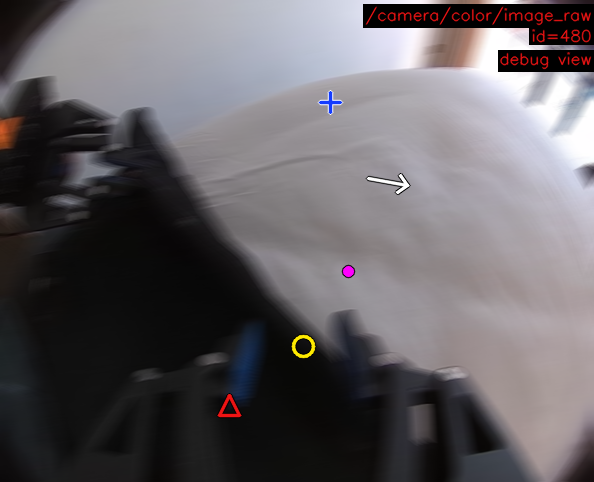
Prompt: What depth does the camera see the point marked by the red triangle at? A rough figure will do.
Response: 62 millimeters.

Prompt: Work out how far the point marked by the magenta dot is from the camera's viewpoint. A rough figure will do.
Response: 180 millimeters.

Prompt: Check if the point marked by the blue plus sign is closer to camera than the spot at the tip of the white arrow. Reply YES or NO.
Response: NO.

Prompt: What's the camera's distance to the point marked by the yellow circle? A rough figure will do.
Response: 122 millimeters.

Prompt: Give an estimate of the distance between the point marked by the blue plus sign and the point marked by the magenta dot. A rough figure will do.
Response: 241 millimeters.

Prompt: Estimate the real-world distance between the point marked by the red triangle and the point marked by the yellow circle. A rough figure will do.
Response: 66 millimeters.

